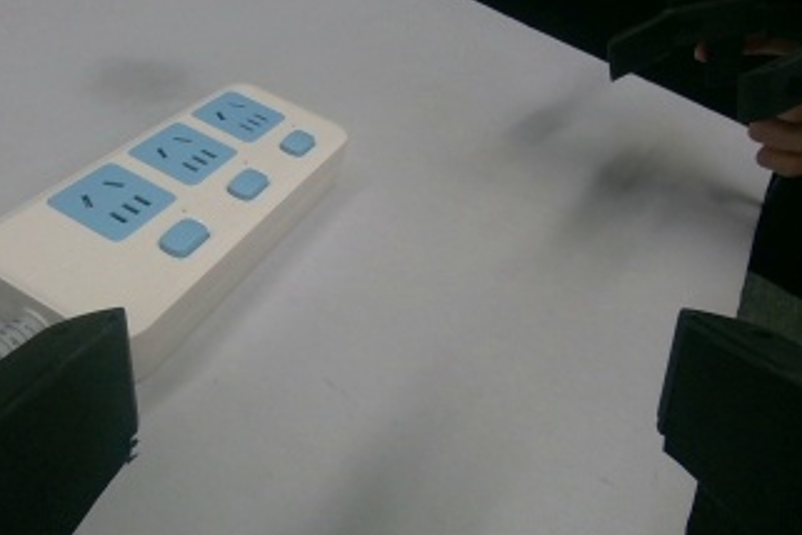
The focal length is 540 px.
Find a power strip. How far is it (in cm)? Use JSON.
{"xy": [143, 236], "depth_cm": 19.6}
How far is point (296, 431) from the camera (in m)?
0.190
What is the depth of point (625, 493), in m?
0.203
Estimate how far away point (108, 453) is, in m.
0.079
